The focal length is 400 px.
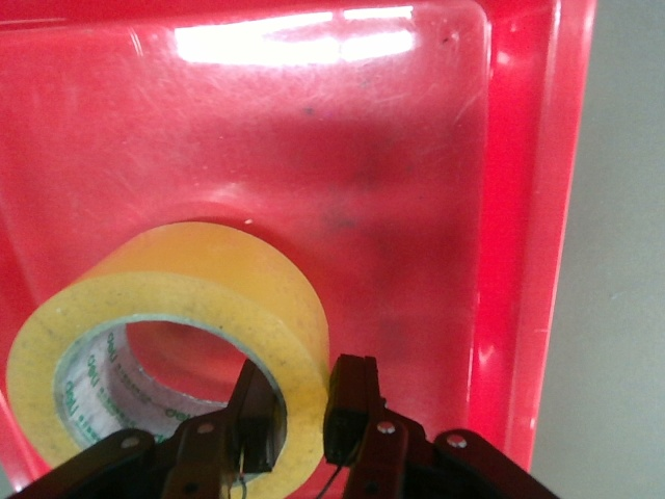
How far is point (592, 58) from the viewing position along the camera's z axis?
160 mm

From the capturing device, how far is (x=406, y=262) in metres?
0.19

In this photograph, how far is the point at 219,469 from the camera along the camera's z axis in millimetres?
87

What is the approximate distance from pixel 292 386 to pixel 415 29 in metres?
0.14

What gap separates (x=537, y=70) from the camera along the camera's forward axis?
14.1 centimetres

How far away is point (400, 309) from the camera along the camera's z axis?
0.20 metres

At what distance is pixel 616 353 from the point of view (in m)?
0.21

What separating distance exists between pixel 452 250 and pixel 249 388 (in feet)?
0.36

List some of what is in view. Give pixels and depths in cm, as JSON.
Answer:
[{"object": "tape", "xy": [187, 303], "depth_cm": 11.8}, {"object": "tray floor", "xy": [415, 156], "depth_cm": 17.2}]

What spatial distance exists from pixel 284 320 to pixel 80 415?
83mm

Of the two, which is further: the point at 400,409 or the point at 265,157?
the point at 400,409

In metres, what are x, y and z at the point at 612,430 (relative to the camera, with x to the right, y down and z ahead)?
(0.160, 0.104, 0.230)

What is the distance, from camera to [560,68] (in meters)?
0.14

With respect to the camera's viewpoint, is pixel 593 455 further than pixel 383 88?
Yes

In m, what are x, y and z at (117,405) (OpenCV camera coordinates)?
(-0.087, 0.062, 0.160)

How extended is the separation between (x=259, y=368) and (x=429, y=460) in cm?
5.6

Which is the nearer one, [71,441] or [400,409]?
[71,441]

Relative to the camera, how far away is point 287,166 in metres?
0.17
